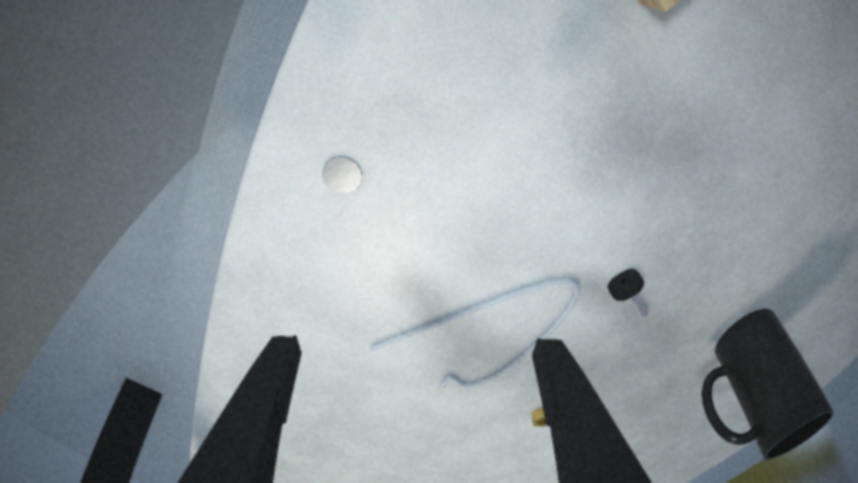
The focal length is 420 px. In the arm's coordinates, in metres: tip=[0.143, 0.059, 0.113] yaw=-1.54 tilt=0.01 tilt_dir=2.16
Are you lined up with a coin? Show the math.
Coin: at (342, 173)
Spot straight below the gripper: (420, 203)
Offset right in the image ≈ -0.040 m
Offset up in the image ≈ 0.018 m
Image right, in the arm's axes = (cos(yaw), sin(yaw)) = (cos(-1.54), sin(-1.54)) = (0.031, -1.000)
Image up, in the arm's axes = (-sin(yaw), cos(yaw)) = (1.000, 0.031)
Move = offset right · image right + offset up · image up = -0.040 · (0.031, -1.000) + 0.018 · (1.000, 0.031) = (0.017, 0.041) m
Target = tip + move = (0.143, 0.059) + (0.017, 0.041) = (0.160, 0.100) m
Distance to move = √(0.017² + 0.041²) = 0.044 m
Lined up (within 0.02 m)? 0.044 ≥ 0.02, so no
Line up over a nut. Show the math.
Nut: at (538, 417)
Spot straight below the gripper: (420, 203)
Offset right in the image ≈ 0.110 m
Offset up in the image ≈ -0.218 m
Image right, in the arm's axes = (cos(yaw), sin(yaw)) = (cos(-1.54), sin(-1.54)) = (0.031, -1.000)
Image up, in the arm's axes = (-sin(yaw), cos(yaw)) = (1.000, 0.031)
Move = offset right · image right + offset up · image up = 0.110 · (0.031, -1.000) + (-0.218) · (1.000, 0.031) = (-0.215, -0.117) m
Target = tip + move = (0.143, 0.059) + (-0.215, -0.117) = (-0.072, -0.058) m
Distance to move = √((-0.215)² + (-0.117)²) = 0.245 m
Lined up before the move (within 0.02 m)? 0.245 ≥ 0.02, so no
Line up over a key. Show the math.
Key: at (628, 289)
Spot straight below the gripper: (420, 203)
Offset right in the image ≈ 0.142 m
Offset up in the image ≈ -0.060 m
Image right, in the arm's axes = (cos(yaw), sin(yaw)) = (cos(-1.54), sin(-1.54)) = (0.031, -1.000)
Image up, in the arm's axes = (-sin(yaw), cos(yaw)) = (1.000, 0.031)
Move = offset right · image right + offset up · image up = 0.142 · (0.031, -1.000) + (-0.060) · (1.000, 0.031) = (-0.056, -0.144) m
Target = tip + move = (0.143, 0.059) + (-0.056, -0.144) = (0.087, -0.085) m
Distance to move = √((-0.056)² + (-0.144)²) = 0.155 m
Lined up before the move (within 0.02 m)? 0.155 ≥ 0.02, so no
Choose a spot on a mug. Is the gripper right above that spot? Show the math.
Mug: at (767, 387)
Spot straight below the gripper: (420, 203)
Offset right in the image ≈ 0.276 m
Offset up in the image ≈ -0.111 m
Image right, in the arm's axes = (cos(yaw), sin(yaw)) = (cos(-1.54), sin(-1.54)) = (0.031, -1.000)
Image up, in the arm's axes = (-sin(yaw), cos(yaw)) = (1.000, 0.031)
Move = offset right · image right + offset up · image up = 0.276 · (0.031, -1.000) + (-0.111) · (1.000, 0.031) = (-0.102, -0.279) m
Target = tip + move = (0.143, 0.059) + (-0.102, -0.279) = (0.041, -0.220) m
Distance to move = √((-0.102)² + (-0.279)²) = 0.297 m
Lined up (within 0.02 m)? 0.297 ≥ 0.02, so no
